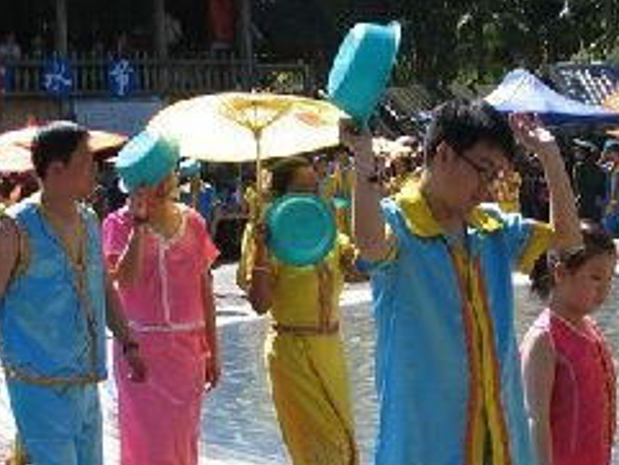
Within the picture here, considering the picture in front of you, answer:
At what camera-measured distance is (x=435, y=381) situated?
20.0 feet

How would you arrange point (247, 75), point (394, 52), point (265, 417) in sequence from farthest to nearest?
1. point (247, 75)
2. point (265, 417)
3. point (394, 52)

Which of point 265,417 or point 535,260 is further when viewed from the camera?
point 265,417

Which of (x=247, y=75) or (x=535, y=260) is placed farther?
(x=247, y=75)

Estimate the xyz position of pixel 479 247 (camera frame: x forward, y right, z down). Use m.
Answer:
(6.18, 0.43, 0.04)

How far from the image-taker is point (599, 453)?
667 centimetres

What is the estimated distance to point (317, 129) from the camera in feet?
31.5

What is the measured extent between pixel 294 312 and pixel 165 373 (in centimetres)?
56

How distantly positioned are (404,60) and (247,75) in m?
13.4

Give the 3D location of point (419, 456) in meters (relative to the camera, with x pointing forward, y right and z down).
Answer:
(6.06, 0.27, 0.56)

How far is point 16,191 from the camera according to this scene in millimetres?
11830

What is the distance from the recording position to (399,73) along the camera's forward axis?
5612cm

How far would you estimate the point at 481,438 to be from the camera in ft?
20.0

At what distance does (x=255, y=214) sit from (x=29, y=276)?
37.2 inches

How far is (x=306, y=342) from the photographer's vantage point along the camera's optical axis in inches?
367

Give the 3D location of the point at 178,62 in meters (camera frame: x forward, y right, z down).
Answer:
(40.80, -2.18, -2.81)

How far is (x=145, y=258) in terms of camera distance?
9194mm

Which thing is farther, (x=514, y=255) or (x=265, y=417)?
(x=265, y=417)

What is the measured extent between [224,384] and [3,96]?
70.0 feet

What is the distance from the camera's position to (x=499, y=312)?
6.19 m

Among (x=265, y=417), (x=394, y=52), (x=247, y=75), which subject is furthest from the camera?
(x=247, y=75)

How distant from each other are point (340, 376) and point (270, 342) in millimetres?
315

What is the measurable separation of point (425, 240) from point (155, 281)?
3171 mm
